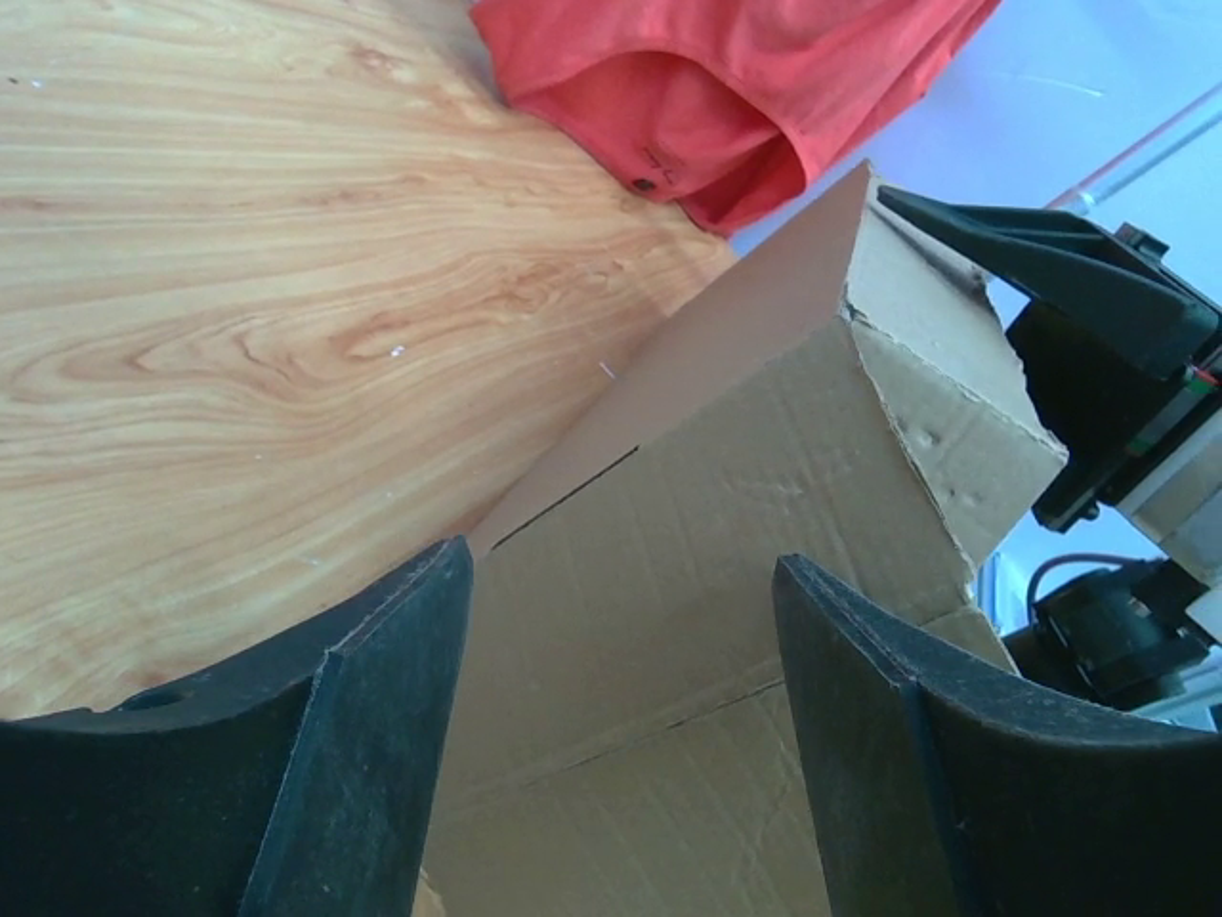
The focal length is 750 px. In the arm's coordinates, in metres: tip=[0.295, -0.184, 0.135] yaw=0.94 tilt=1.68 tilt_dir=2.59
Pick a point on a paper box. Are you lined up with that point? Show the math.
Paper box: at (764, 438)
Going straight down, the gripper lands at: (339, 777)
Error right in the image: about 0.015 m
Error up in the image: about 0.021 m
Image right, in the arm's axes = (cos(yaw), sin(yaw)) = (cos(0.94), sin(0.94)) = (0.590, 0.808)
Image up, in the arm's axes = (-sin(yaw), cos(yaw)) = (-0.808, 0.590)
Move = error right * image right + error up * image up = 0.015 * (0.590, 0.808) + 0.021 * (-0.808, 0.590) = (-0.008, 0.025) m
Goal = tip + move = (0.295, -0.184) + (-0.008, 0.025) = (0.287, -0.159) m
Length of the move = sqrt((-0.008)^2 + 0.025^2) = 0.026 m
Lined up (within 0.02 m)? 0.026 >= 0.02, so no
